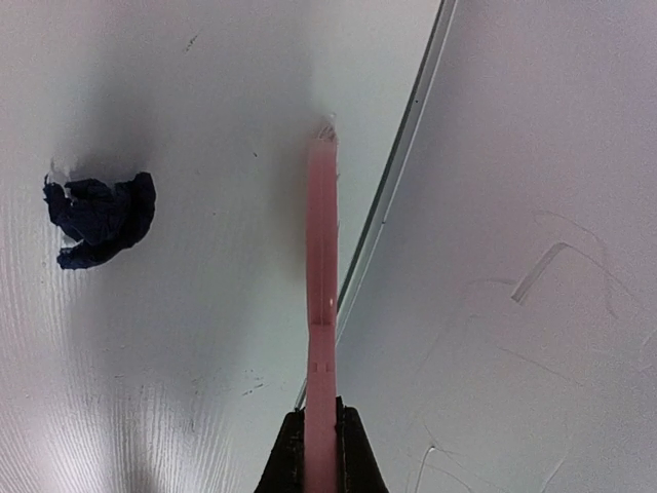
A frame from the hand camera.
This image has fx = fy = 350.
Point (257, 472) lies at roughly 32.3 cm from the camera.
Of the pair point (145, 380) and point (165, 68), the one farther out is point (145, 380).
Point (169, 359) appears at a camera distance of 20.9 cm.
The Euclidean distance from point (174, 454) to point (206, 371) measures 10.4 cm.
Measured from the camera, the closer of point (206, 371) and point (561, 377) is point (561, 377).
Straight-line distance, point (165, 68) to point (145, 380): 19.0 cm.
The vector from point (257, 472) to point (561, 377) has a length of 31.4 cm.
From where the picture was taken, point (174, 454) is about 24.9 cm away.
